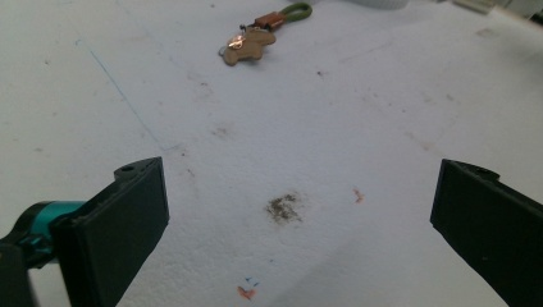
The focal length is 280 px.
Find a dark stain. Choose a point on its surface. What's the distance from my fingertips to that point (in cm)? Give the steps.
Where the fingertips would meet: pixel (295, 172), depth ≈ 11.4 cm
Dark stain: pixel (279, 207), depth ≈ 17.8 cm
Forward = object depth - fingertip depth = 17.8 - 11.4 = 6.4 cm
Right of the fingertips ≈ -0.4 cm
Down from the fingertips ≈ 2.7 cm
Distance = √(forward² + right² + down²) = √(6.4² + (-0.4)² + 2.7²) = 7.0 cm
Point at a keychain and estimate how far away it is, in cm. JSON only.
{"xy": [243, 47], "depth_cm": 26.7}
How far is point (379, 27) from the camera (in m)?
0.389
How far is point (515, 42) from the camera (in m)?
0.467
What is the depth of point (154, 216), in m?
0.085
